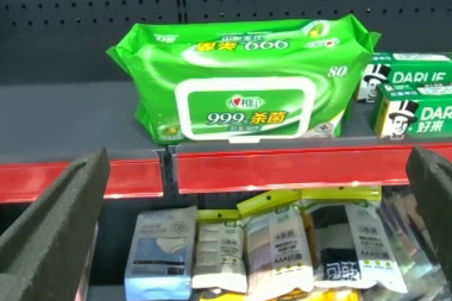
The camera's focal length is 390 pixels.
The estimated width of the green wet-wipe pack is 0.104 meters.
The distance from the camera to the green wet-wipe pack comes out to 0.310 meters.
A ruler laid along the green wet-wipe pack would read about 0.185 meters.
